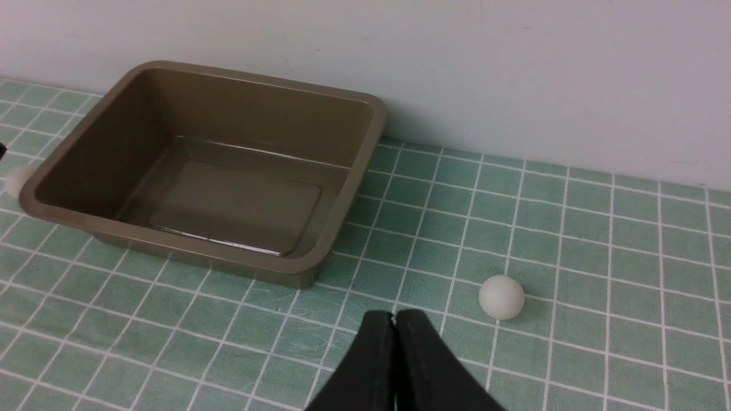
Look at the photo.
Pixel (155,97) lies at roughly 60.7 cm from the camera.
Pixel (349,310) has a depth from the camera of 49.8 cm.
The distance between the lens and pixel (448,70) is 53.6 cm.
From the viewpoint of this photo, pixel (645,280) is 50.6 cm away.
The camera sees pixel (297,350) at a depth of 47.5 cm.
